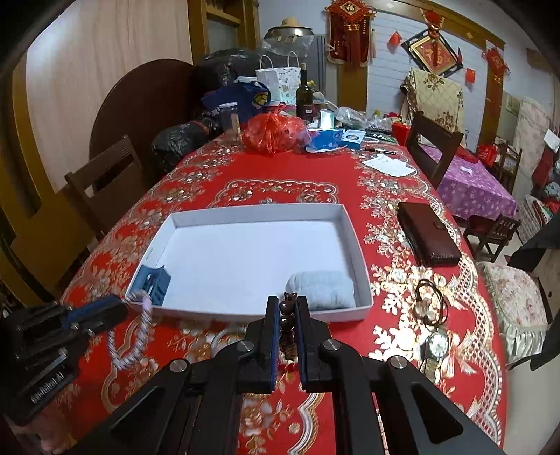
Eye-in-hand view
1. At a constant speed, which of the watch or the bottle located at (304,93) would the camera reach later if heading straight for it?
the bottle
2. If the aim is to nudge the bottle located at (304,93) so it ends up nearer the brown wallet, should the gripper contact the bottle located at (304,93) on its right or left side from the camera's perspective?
left
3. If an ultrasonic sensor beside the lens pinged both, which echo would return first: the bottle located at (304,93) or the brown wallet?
the brown wallet
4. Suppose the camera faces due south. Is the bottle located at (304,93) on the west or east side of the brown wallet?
east
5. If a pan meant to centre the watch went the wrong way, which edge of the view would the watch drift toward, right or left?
right
